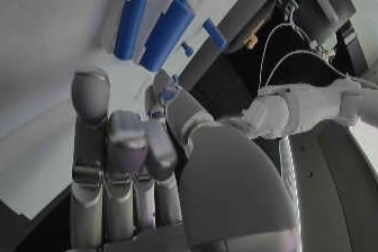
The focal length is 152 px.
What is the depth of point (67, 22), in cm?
6.8
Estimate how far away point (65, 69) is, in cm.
9.3
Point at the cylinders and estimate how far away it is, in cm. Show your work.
Position in the image: (166, 31)
Edge pixels: (154, 26), (179, 42)
Span in the image = √((179 − 154)² + (42 − 26)²) = 30 px
Physical span ≈ 2.5 cm
Distance from the camera = focal length × physical span / span in the image = 152 × 2.5 / 30 = 12.7 cm
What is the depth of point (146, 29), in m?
0.124
